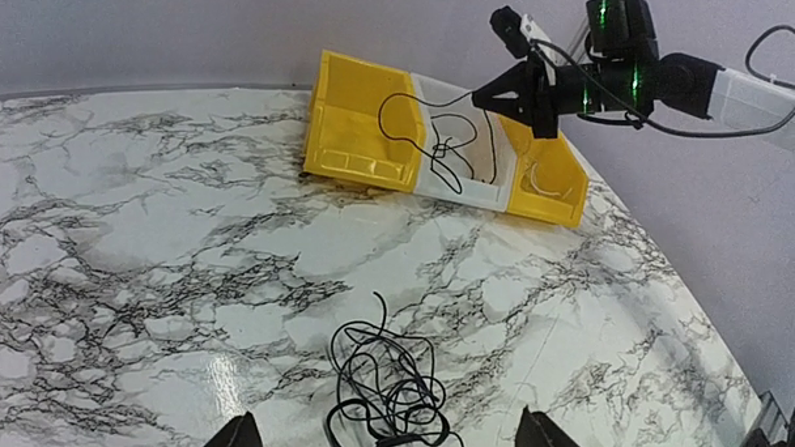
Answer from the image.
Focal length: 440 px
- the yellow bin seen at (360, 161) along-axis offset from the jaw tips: 0.381 meters
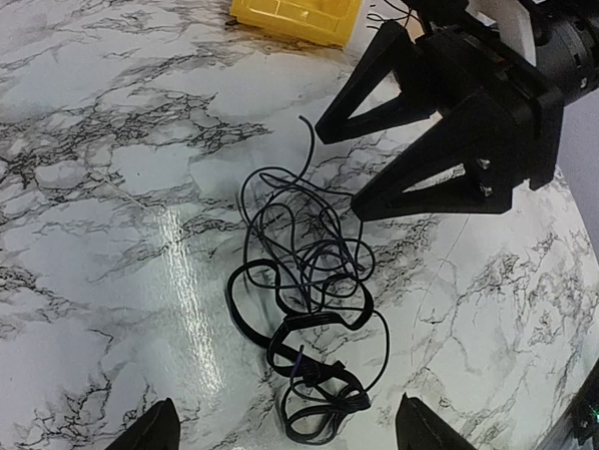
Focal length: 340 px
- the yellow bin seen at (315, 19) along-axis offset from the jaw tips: 0.283 meters
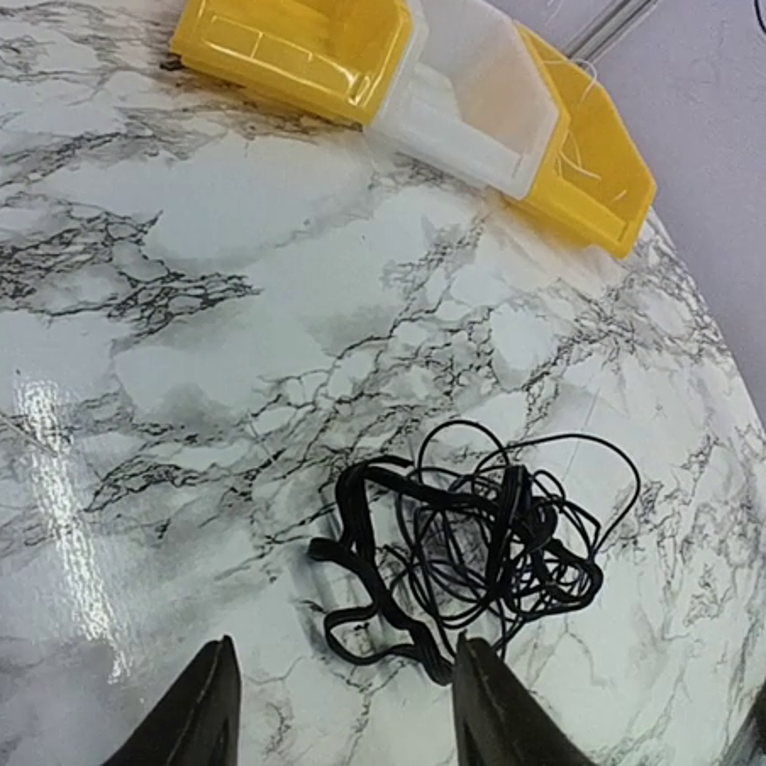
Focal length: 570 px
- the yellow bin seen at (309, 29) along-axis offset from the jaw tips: 0.379 meters
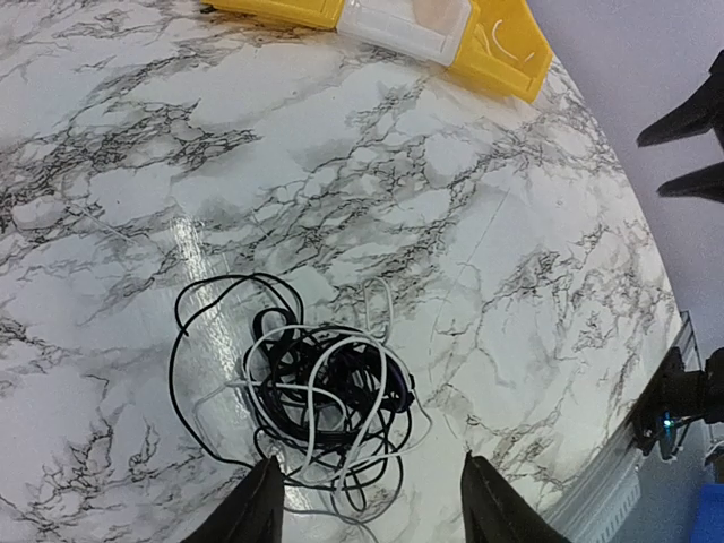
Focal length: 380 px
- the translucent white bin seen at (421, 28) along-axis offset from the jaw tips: 0.309 meters
